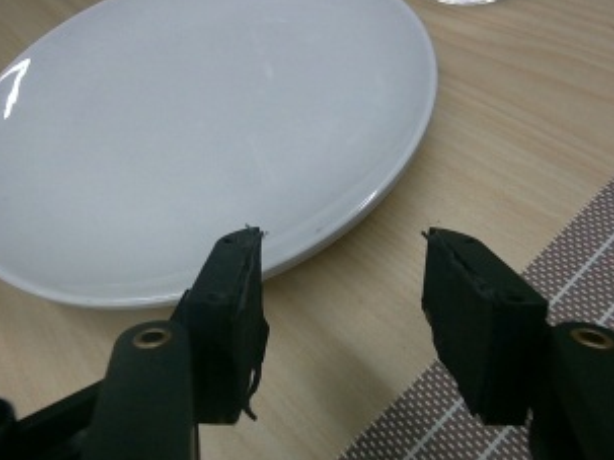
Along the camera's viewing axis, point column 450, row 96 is 0.19 m out.
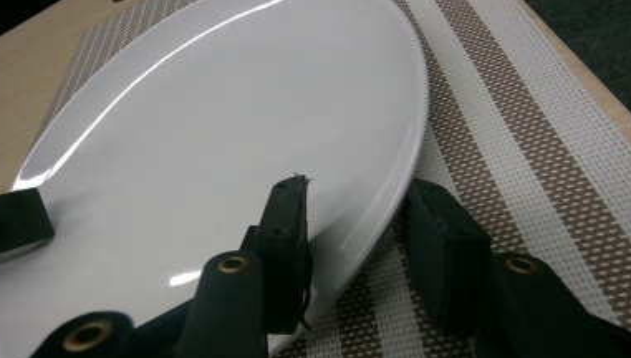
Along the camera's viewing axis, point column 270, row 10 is 0.18 m out.
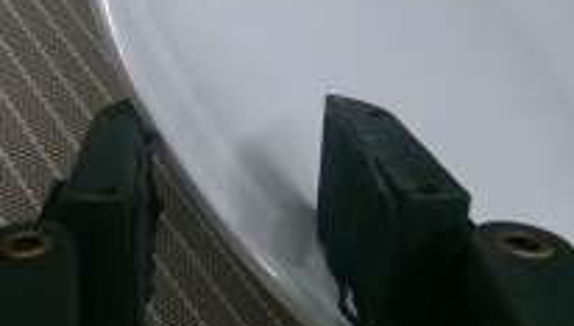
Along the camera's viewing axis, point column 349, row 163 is 0.09 m out.
